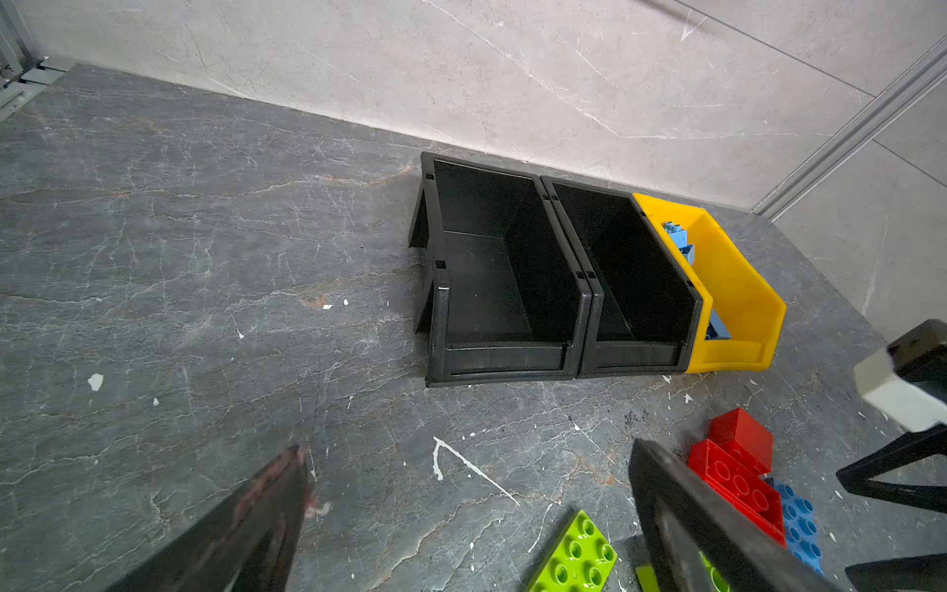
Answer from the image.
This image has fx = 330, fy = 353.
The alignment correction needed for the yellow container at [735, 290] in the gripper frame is 29.7 centimetres right and 8.8 centimetres down.
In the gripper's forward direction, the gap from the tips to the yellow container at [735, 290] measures 26.2 centimetres.
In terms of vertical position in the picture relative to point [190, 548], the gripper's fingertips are further up.
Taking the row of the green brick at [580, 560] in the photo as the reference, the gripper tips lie above it.
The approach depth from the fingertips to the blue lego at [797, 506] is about 9.9 centimetres.
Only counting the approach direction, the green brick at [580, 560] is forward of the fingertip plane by 4.8 centimetres.
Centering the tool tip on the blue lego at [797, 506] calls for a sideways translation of 26.5 centimetres right.
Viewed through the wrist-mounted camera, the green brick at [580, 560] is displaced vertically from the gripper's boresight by 14.8 centimetres down.
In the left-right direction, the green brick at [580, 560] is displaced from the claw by 6.7 centimetres right.
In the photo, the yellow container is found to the right of the gripper.
